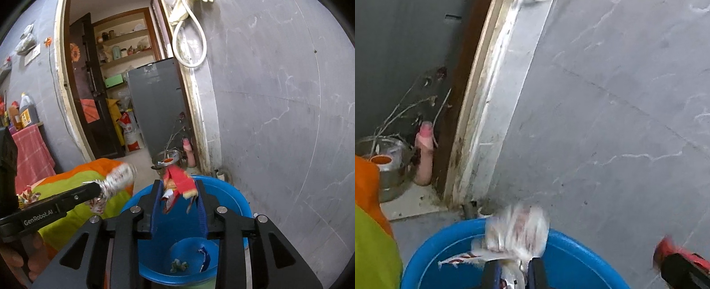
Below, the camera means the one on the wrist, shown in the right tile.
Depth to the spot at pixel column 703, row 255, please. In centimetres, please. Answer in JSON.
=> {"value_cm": 44.9}
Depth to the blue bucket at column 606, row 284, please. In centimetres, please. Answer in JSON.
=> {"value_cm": 31.6}
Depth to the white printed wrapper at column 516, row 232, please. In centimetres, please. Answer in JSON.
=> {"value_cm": 12.8}
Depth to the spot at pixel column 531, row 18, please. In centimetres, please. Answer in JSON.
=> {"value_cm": 72.8}
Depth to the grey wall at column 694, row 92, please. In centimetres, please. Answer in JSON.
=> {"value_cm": 47.5}
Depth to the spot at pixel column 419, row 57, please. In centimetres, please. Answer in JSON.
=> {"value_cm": 95.8}
